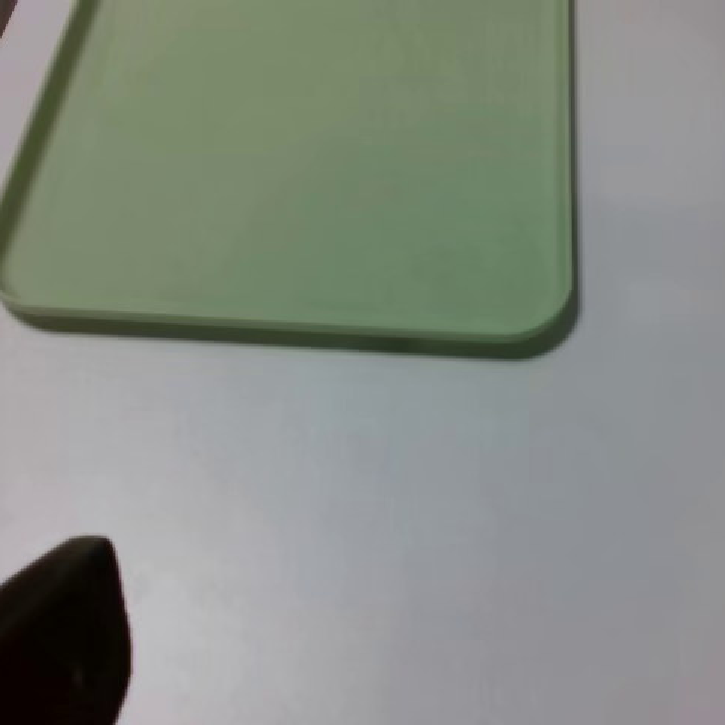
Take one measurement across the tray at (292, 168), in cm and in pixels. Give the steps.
Real size ≈ 26.5 cm
Edge pixels: (8, 179), (573, 179)
Apparent size = 573 - 8 = 565 px
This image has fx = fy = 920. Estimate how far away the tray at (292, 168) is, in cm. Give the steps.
Distance = focal length * real size / apparent size = 920 * 26.5 / 565 = 43.2 cm
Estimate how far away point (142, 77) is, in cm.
47.3
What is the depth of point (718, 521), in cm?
37.0
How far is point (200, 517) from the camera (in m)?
0.362
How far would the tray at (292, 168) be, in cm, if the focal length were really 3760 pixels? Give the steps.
Distance = focal length * real size / apparent size = 3760 * 26.5 / 565 = 176.4 cm
